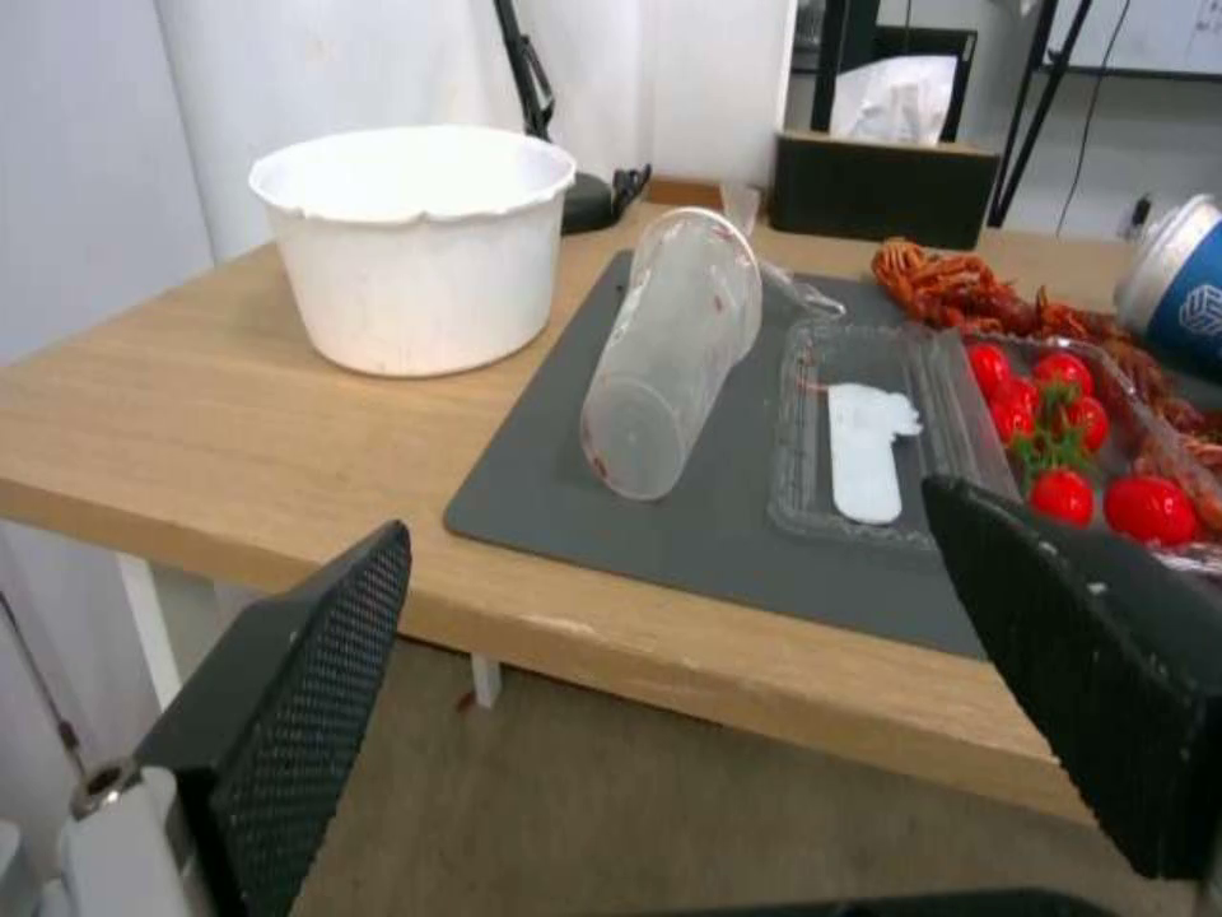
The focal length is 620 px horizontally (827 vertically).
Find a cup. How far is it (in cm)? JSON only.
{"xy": [685, 326], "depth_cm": 32.9}
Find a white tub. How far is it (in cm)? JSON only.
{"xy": [418, 233], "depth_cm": 36.6}
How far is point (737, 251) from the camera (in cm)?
37.8
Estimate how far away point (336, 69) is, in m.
0.881
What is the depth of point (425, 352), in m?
0.412
